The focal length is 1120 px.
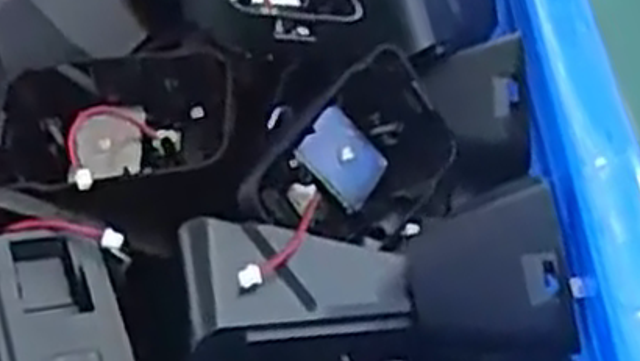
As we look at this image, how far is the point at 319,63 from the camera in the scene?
33.4 centimetres

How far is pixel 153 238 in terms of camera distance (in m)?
0.306

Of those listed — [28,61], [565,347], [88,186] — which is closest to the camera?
[565,347]

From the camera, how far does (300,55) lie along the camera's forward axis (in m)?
0.333

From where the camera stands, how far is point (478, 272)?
11.07 inches

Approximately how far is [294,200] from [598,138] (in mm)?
89

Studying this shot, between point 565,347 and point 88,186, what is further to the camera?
point 88,186

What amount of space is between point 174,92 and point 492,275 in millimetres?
115

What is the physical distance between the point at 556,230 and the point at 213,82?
115mm

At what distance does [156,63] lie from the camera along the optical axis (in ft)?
1.113

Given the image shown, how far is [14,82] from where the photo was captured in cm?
34.7

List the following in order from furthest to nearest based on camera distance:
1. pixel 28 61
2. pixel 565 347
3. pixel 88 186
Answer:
pixel 28 61, pixel 88 186, pixel 565 347

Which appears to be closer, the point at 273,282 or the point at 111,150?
the point at 273,282

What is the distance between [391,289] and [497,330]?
0.030 meters

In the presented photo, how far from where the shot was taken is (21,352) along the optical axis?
0.273 m

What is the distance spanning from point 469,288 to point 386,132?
66 millimetres

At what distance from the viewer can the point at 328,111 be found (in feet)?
1.053

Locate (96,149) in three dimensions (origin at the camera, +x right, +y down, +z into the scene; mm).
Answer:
(-66, -10, 338)

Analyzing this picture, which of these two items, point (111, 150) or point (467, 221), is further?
point (111, 150)

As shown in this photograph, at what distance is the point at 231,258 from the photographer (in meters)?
0.284

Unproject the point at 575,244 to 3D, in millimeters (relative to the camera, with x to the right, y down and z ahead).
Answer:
(63, 16, 273)

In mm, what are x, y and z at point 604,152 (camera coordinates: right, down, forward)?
(73, -7, 282)

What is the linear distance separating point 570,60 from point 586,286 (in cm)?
7.4
